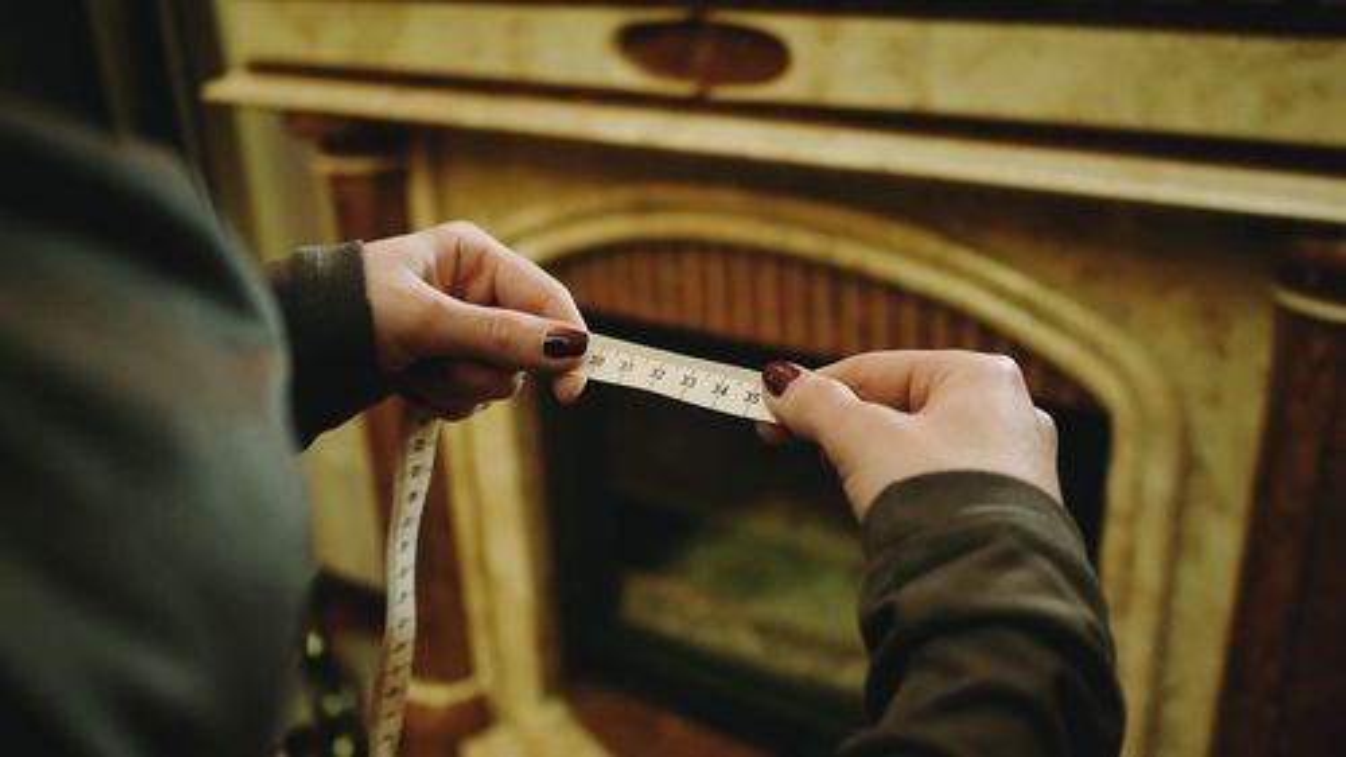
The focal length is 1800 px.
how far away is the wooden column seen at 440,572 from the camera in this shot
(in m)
roughly 2.104 meters
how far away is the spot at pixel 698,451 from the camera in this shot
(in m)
roughly 2.286 meters
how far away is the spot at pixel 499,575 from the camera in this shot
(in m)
roughly 2.117 meters
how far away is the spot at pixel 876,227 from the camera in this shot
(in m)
roughly 1.627 meters
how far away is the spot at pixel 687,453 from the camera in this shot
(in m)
roughly 2.292 meters
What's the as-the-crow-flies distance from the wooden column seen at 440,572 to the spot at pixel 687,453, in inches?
roughly 14.6 inches
